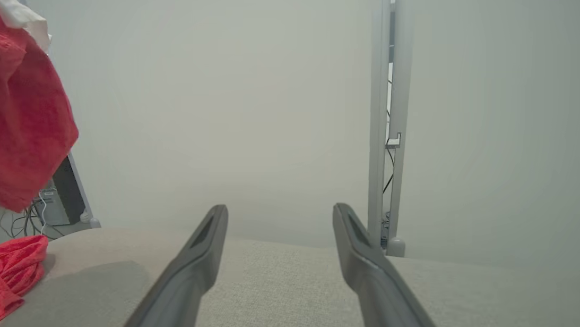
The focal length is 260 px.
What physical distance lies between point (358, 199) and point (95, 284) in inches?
20.56

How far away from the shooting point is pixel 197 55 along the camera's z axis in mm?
629

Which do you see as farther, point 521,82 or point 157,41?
point 157,41

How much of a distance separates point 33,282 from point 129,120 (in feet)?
1.65

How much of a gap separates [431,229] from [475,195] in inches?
4.57

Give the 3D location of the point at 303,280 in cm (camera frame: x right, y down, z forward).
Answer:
(1.6, 14.6, 32.8)

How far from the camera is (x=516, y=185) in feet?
1.73

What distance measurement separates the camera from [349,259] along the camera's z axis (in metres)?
0.08

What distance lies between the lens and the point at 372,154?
59.5 centimetres

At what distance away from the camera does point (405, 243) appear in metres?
0.64

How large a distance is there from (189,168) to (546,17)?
81.4cm

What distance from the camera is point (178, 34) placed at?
0.63 metres

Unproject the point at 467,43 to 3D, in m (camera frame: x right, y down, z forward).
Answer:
(0.327, -0.222, 0.495)

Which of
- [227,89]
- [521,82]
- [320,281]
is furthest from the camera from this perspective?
[227,89]

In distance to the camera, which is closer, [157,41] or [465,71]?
[465,71]

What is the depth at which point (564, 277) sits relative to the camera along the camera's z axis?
0.33 m

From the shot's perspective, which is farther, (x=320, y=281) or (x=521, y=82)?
(x=521, y=82)

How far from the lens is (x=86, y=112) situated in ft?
2.50

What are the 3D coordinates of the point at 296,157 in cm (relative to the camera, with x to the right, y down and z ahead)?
(1.6, -1.4, 63.7)

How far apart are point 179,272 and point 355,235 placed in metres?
0.06

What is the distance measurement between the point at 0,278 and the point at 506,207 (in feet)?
2.80

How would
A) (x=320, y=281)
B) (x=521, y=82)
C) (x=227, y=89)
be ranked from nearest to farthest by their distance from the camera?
1. (x=320, y=281)
2. (x=521, y=82)
3. (x=227, y=89)

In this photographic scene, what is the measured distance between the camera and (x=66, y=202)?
3.663 ft
